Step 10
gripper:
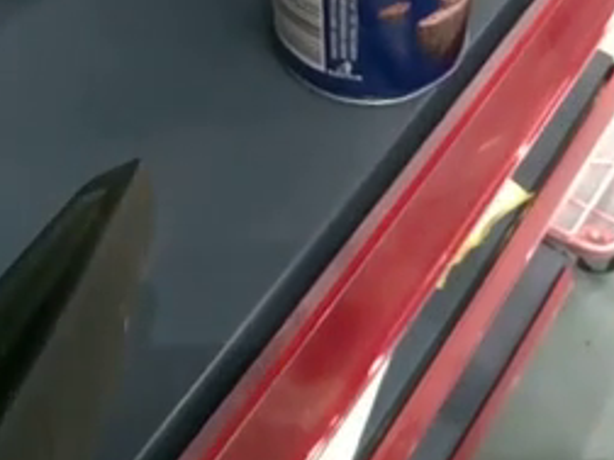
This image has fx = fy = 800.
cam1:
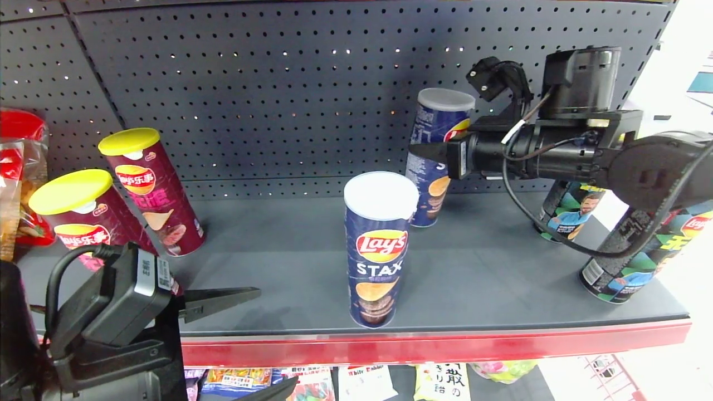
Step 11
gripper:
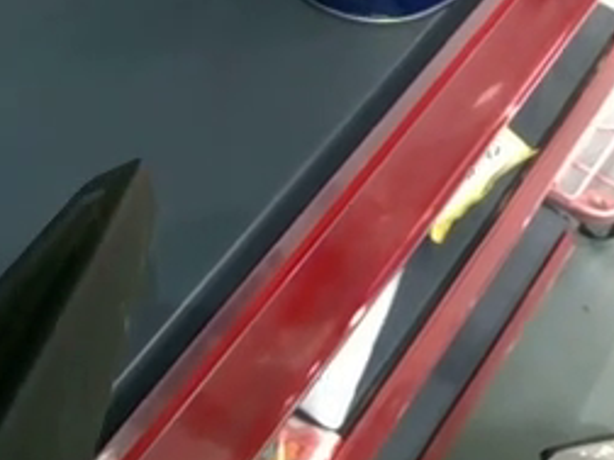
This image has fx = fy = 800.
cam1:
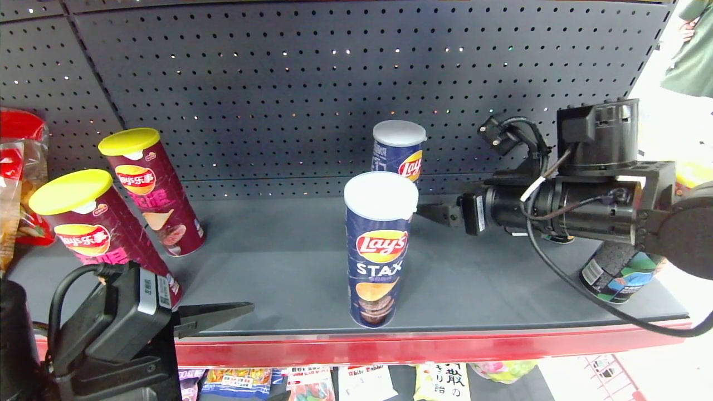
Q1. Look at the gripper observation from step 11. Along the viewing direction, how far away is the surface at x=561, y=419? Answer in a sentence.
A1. I'd estimate 113.3 cm.

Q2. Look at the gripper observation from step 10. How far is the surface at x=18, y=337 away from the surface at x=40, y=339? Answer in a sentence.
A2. It comes to 0.3 cm.

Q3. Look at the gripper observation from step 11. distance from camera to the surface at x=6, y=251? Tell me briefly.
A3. Close to 21.6 cm.

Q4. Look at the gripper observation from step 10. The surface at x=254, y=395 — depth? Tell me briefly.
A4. Somewhere near 21.5 cm.

